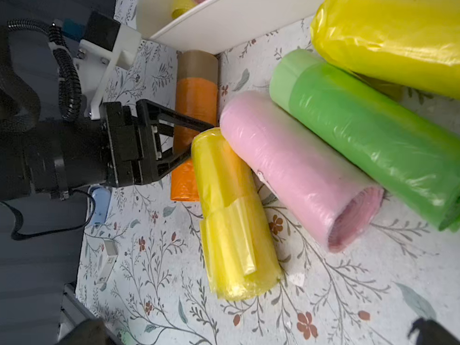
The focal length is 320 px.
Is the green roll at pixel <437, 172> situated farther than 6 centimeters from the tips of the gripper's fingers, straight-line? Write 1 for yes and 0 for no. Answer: 1
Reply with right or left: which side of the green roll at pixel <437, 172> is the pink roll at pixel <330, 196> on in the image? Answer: left
